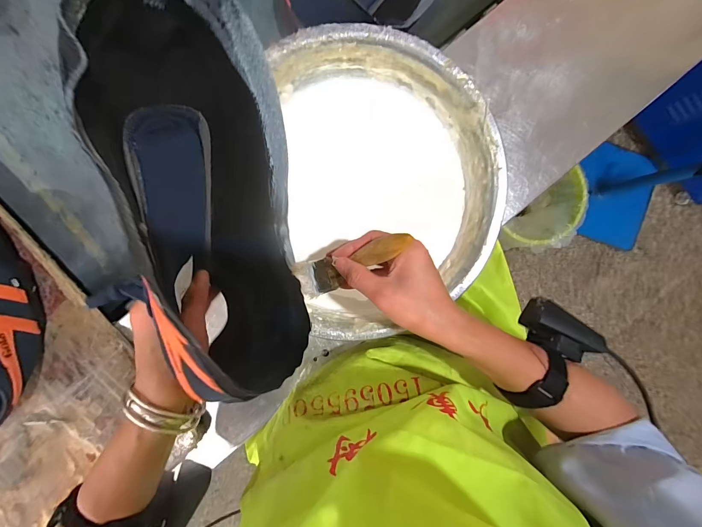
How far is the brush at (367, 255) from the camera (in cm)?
30.2
